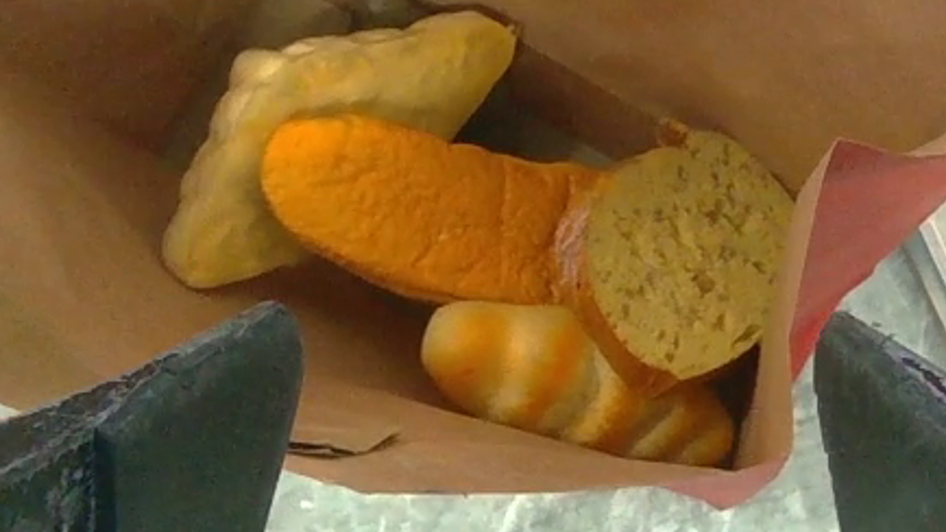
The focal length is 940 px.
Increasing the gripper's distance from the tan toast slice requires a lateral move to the left.
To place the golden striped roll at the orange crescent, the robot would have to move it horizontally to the left in the image.
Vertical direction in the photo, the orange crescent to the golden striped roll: down.
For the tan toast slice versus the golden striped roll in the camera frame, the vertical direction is up.
